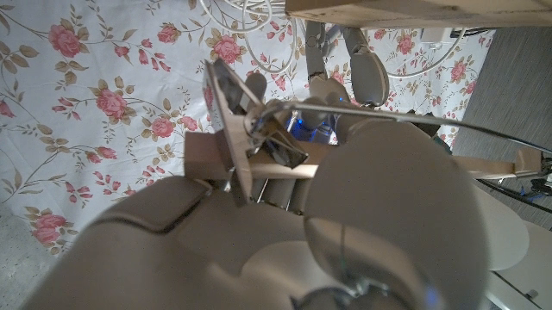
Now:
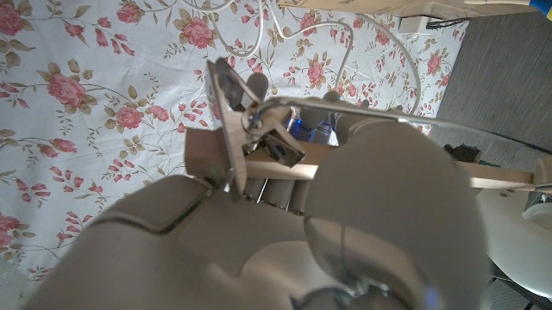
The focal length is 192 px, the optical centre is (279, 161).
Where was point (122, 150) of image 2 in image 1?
[155, 157]
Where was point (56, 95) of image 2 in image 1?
[103, 108]
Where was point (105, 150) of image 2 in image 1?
[140, 157]
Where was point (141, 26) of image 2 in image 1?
[178, 45]
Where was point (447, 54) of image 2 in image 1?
[472, 62]
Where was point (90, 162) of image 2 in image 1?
[127, 167]
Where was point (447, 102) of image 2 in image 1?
[472, 110]
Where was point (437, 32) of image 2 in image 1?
[462, 40]
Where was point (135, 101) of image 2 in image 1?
[169, 112]
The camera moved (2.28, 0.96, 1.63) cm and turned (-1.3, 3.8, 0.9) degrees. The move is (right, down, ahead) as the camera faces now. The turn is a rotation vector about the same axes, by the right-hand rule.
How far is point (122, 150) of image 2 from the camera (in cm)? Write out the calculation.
Match in image 1: (155, 157)
Lens distortion: small
Without the rotation = (155, 157) rotated by (1.3, -3.8, -0.9) degrees = (136, 154)
Disparity in x = 136 - 122 = 14 px
Pixels from centre = 136 - 279 = -143 px
Depth = (focal length × move right - pixels from centre × move ahead) / disparity = (192 × 2.28 - (-143) × 1.63) / 14 = (437.76 - (-233.09)) / 14 = 670.85 / 14 = 47.9 cm
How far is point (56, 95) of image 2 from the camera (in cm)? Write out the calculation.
Match in image 1: (103, 108)
Lens distortion: small
Without the rotation = (103, 108) rotated by (1.3, -3.8, -0.9) degrees = (76, 103)
Disparity in x = 76 - 56 = 20 px
Pixels from centre = 76 - 279 = -203 px
Depth = (focal length × move right - pixels from centre × move ahead) / disparity = (192 × 2.28 - (-203) × 1.63) / 20 = (437.76 - (-330.89)) / 20 = 768.65 / 20 = 38.4 cm
